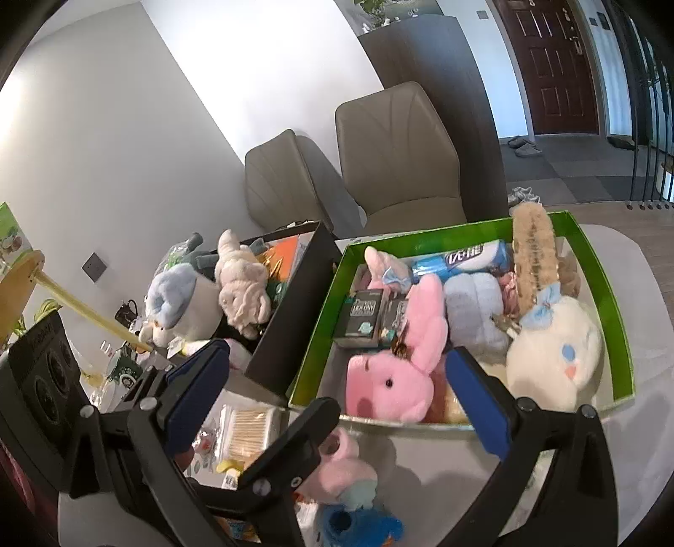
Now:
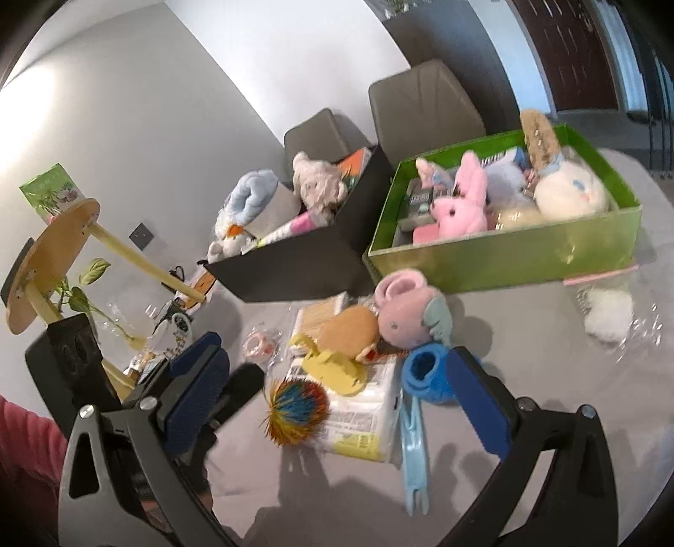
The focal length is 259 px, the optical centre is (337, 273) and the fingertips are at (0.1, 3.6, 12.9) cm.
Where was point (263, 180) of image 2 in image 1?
[178, 282]
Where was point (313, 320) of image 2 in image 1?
[244, 433]
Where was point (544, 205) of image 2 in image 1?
[515, 387]
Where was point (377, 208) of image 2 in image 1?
[312, 315]
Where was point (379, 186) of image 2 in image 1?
[317, 281]
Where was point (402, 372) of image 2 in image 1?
[322, 519]
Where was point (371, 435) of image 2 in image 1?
out of view
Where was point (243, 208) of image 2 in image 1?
[161, 312]
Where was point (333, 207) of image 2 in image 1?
[256, 326]
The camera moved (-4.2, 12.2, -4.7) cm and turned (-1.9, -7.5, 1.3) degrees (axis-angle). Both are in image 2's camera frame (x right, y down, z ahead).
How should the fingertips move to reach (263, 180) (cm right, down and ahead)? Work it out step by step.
Match in image 1: (178, 282)
Lens distortion: too large to triangulate
Depth by eye ~ 30.3 cm
Right of the camera ~ -9.4 cm
Down from the camera ~ -11.8 cm
From the fingertips = (right, down, depth) - fingertips = (-9.4, -11.8, 30.3) - (0.1, 3.6, 12.9) = (-9.5, -15.4, 17.4) cm
Would closing now pinch that exact spot? no
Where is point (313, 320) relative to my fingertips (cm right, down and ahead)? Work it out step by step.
Match in image 1: (244, 433)
Lens distortion: too large to triangulate
Depth by eye ~ 31.4 cm
Right of the camera ~ -3.0 cm
Down from the camera ~ 5.9 cm
From the fingertips = (right, down, depth) - fingertips = (-3.0, 5.9, 31.4) - (0.1, 3.6, 12.9) = (-3.1, 2.3, 18.5) cm
Would closing now pinch that exact spot? no
